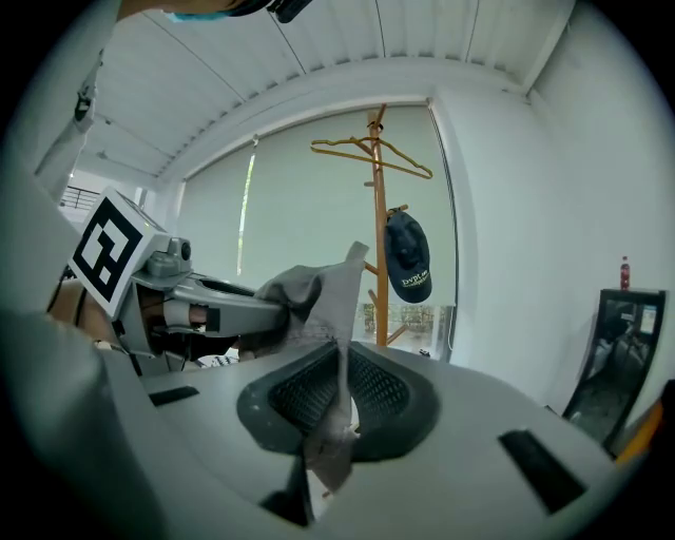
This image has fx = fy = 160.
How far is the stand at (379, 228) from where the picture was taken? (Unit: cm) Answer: 44.9 cm
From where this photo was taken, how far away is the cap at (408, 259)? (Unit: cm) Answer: 44.4 cm
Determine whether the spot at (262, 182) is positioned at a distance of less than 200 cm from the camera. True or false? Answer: true
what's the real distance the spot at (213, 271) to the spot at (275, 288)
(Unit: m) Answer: 1.908 m
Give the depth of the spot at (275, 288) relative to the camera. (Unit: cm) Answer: 15.1 cm
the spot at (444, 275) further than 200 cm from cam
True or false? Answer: false
